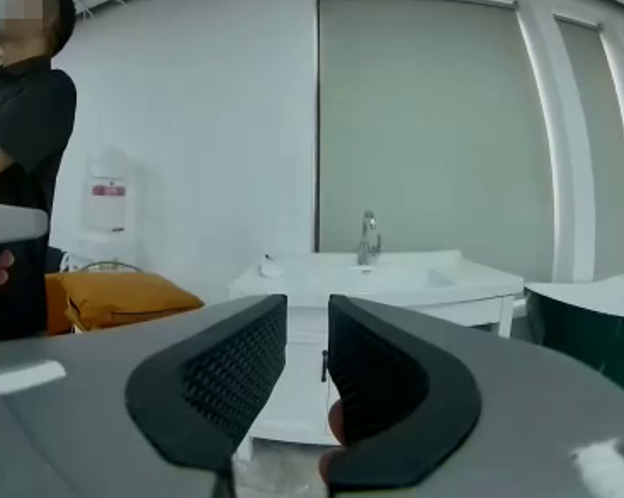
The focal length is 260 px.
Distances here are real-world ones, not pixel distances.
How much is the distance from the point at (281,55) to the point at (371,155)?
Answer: approx. 78.0 centimeters
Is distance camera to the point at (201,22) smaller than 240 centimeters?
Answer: yes
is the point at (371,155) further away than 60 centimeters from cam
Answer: yes
